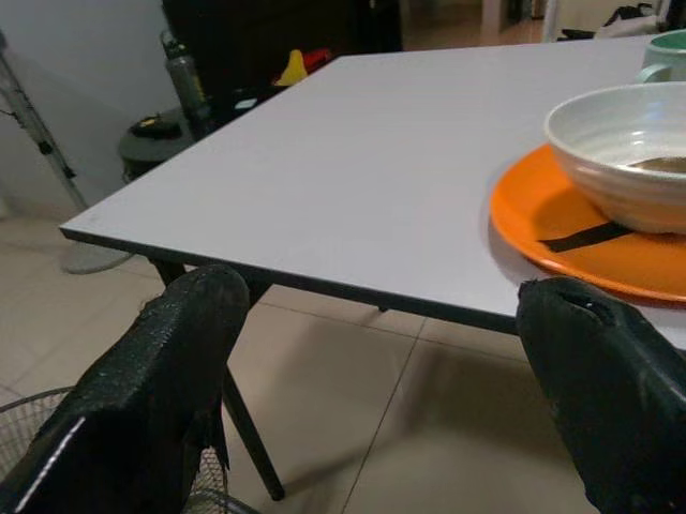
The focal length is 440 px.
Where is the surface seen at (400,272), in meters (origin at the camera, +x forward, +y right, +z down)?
(0.313, 0.039, 0.010)

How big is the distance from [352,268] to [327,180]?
155mm

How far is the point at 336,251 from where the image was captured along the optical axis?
1.148 feet

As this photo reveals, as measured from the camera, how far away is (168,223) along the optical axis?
44.4cm

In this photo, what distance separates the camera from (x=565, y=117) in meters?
0.325

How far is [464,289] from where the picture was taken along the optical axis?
0.286m

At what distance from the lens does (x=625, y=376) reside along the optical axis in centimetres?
6.5

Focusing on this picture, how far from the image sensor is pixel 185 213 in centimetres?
45.3

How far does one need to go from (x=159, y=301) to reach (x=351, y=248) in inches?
10.78

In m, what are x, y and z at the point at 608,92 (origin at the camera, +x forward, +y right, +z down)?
(0.332, 0.200, -0.126)

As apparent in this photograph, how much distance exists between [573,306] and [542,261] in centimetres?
20.7

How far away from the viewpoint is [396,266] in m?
0.320

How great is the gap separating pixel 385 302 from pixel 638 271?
156mm

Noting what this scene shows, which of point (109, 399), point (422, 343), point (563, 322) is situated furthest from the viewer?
point (422, 343)

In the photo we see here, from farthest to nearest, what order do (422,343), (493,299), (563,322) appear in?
(422,343)
(493,299)
(563,322)

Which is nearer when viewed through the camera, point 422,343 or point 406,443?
point 406,443

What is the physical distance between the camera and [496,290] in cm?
27.9

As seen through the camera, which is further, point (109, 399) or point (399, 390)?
point (399, 390)

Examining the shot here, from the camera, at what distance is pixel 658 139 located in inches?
12.66

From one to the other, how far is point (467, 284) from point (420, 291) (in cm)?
3.1

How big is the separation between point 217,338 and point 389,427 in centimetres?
92.2

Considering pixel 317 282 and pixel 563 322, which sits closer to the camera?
pixel 563 322

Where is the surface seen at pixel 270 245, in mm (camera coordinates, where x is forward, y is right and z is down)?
(375, -64, -11)
